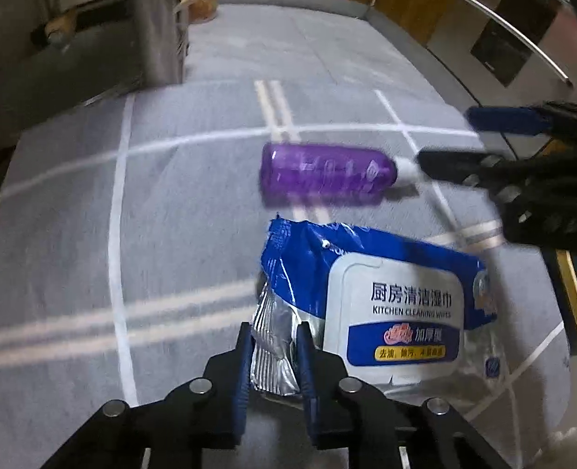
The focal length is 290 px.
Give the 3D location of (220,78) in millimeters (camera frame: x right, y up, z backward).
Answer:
(-161, 390, -614)

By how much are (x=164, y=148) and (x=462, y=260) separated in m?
0.217

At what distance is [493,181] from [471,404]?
0.481 ft

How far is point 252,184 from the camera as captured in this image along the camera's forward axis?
184 millimetres

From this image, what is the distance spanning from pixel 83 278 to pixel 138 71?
8.14 inches

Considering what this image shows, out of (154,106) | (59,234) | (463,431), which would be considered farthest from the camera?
(154,106)

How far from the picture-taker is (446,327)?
0.448 feet

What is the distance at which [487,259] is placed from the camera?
200 mm

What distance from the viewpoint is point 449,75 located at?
76.2cm

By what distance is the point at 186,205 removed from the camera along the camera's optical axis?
0.167 metres

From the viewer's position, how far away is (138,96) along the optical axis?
0.205m

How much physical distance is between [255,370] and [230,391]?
0.113ft

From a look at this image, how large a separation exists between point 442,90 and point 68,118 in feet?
3.491

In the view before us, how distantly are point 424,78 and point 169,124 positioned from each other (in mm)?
1064

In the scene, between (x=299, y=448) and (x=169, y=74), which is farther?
(x=169, y=74)

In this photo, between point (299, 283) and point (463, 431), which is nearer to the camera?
point (463, 431)

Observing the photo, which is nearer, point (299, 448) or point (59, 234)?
point (299, 448)

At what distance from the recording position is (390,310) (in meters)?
0.128

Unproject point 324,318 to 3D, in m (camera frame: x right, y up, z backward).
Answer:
(0.016, -0.037, -0.122)

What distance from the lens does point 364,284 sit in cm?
12.9

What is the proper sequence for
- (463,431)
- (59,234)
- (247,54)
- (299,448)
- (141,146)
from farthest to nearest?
(247,54)
(141,146)
(59,234)
(299,448)
(463,431)

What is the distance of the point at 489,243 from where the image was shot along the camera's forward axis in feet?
0.686

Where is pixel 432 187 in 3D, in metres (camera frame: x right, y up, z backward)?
(0.124, 0.043, -0.222)
